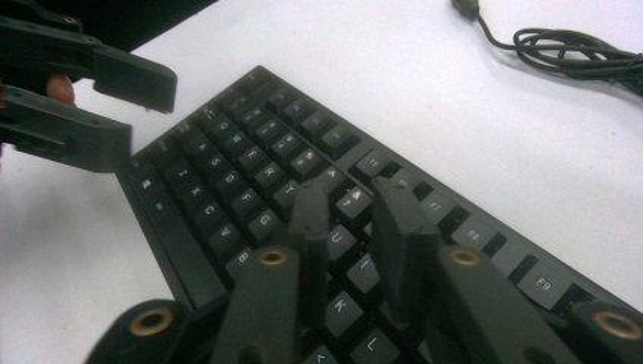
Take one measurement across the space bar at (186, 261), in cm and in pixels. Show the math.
Actual span ≈ 1.5 cm
Edges: (175, 269), (202, 252)
Apparent span = √((202 - 175)² + (269 - 252)²) = 32 px
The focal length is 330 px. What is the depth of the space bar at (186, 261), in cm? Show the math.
Depth = focal length × actual span / apparent span = 330 × 1.5 / 32 = 15.5 cm
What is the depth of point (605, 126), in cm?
17.3
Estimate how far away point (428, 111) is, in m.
0.208
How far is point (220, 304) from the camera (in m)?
0.065
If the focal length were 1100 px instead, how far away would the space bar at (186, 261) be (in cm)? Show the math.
Depth = focal length × actual span / apparent span = 1100 × 1.5 / 32 = 51.6 cm
